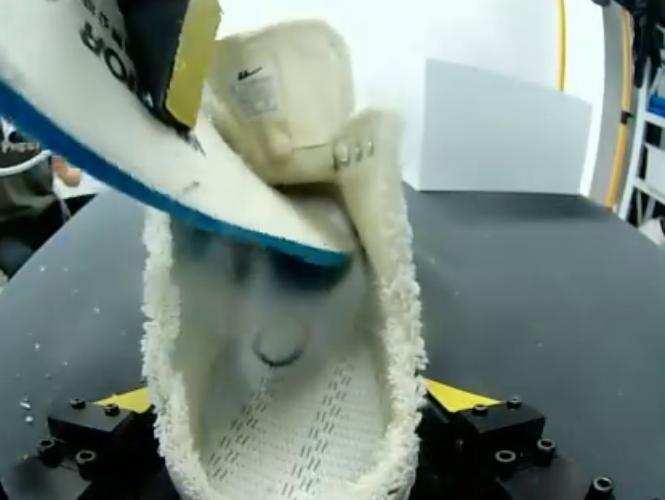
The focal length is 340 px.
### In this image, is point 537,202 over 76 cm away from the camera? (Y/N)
N.

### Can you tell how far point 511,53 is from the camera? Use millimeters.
1256 mm.

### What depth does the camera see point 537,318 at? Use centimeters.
16.6 cm.

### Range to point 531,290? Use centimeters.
19.1 cm.

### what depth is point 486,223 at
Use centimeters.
28.3 cm.

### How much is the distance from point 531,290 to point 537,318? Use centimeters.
2.9 cm.

